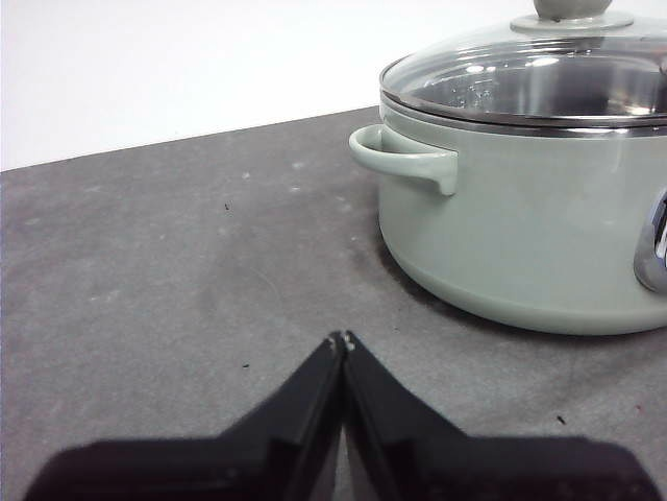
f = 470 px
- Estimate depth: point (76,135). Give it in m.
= 0.697
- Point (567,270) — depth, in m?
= 0.248
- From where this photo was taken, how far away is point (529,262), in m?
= 0.253
